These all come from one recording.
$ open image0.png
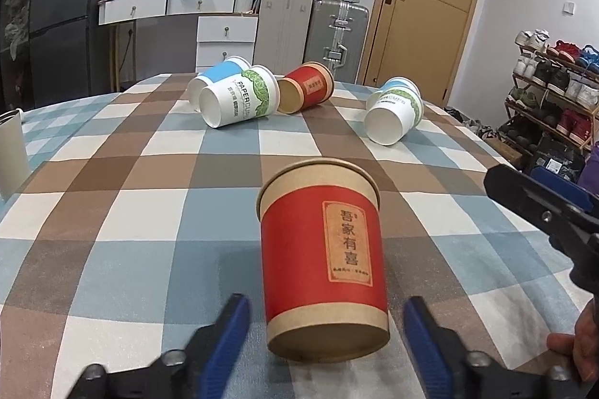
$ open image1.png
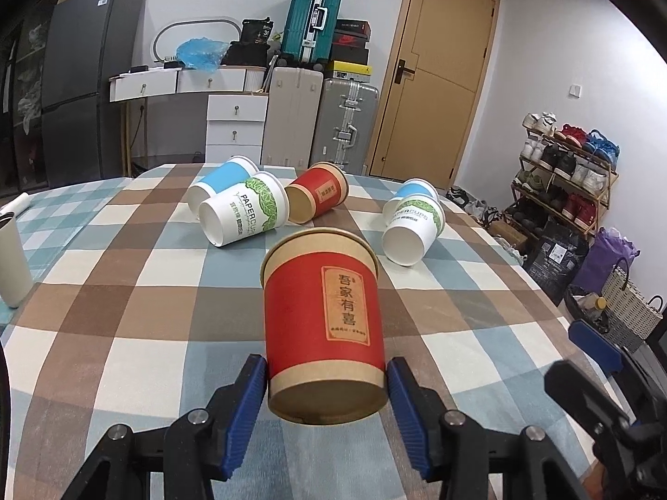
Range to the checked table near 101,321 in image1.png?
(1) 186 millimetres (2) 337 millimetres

1

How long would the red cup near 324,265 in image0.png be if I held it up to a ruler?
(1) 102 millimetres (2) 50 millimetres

1

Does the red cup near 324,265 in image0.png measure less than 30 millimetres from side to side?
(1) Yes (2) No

2

